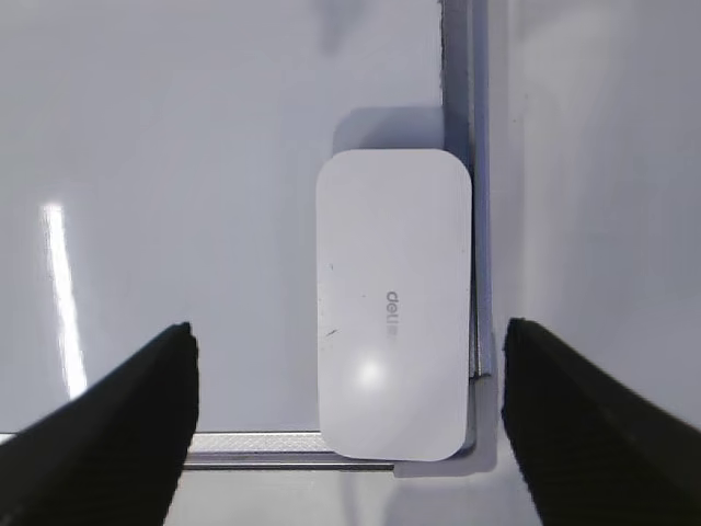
From where the picture was taken, the surface at column 254, row 164 is about 25 cm away.
The real-world distance between the surface at column 68, row 376 and the surface at column 149, row 34 is approximately 17 cm.
Straight-line distance, the surface at column 252, row 388 to the surface at column 311, row 256: 7 cm.
